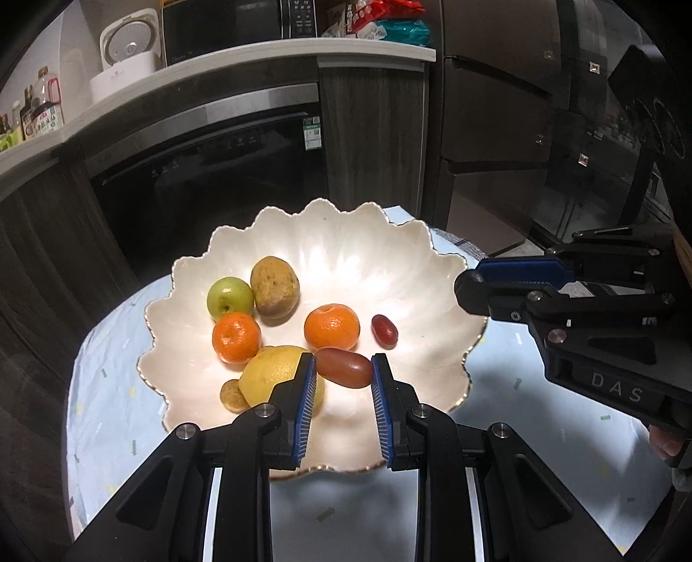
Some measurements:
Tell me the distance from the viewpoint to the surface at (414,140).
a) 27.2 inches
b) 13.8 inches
a
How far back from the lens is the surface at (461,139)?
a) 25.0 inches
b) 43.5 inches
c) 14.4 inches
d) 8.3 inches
a
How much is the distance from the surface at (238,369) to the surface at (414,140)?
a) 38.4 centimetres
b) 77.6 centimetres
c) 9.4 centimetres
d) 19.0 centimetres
b
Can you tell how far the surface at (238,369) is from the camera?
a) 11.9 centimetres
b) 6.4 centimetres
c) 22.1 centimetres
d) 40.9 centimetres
c
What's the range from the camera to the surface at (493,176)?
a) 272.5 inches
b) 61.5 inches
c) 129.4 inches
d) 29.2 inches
d
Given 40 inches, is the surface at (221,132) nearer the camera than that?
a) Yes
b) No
a
